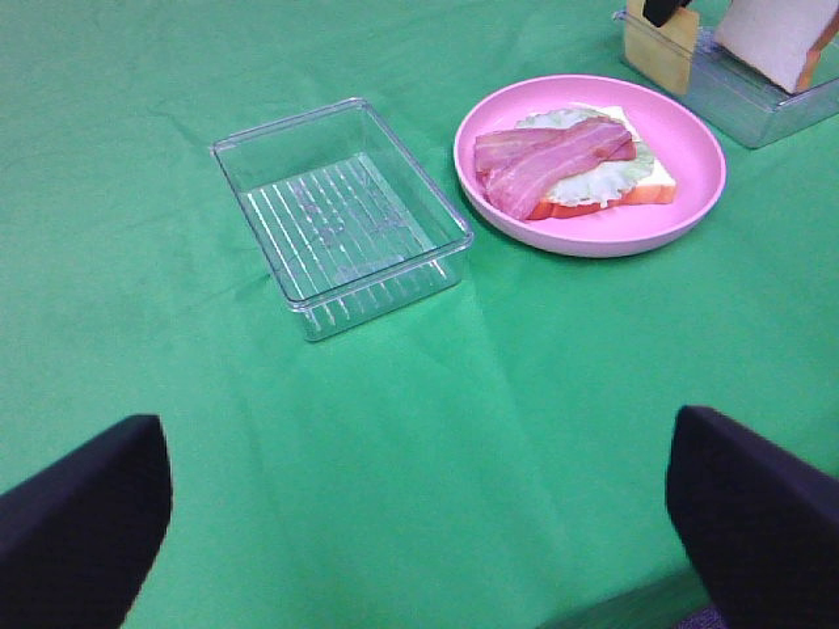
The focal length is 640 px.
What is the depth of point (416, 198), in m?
0.51
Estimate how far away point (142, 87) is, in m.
0.65
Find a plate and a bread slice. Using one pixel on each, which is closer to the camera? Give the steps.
Plate: at (624, 229), depth: about 49.5 cm
Bread slice: at (779, 36), depth: about 60.3 cm
Compare the depths: 49.5 < 60.3
Closer to the camera: plate
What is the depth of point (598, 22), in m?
0.71
